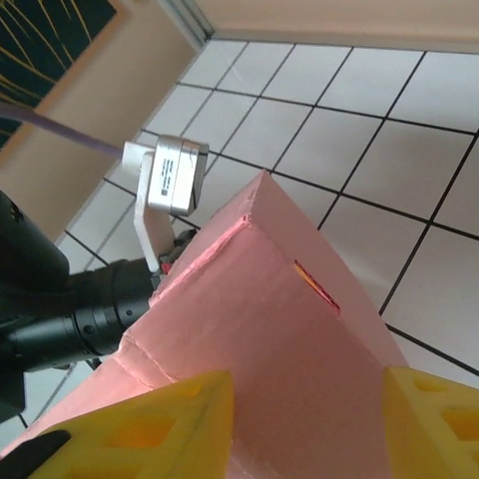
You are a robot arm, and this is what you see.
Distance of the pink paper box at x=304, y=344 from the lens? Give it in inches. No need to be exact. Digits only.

4

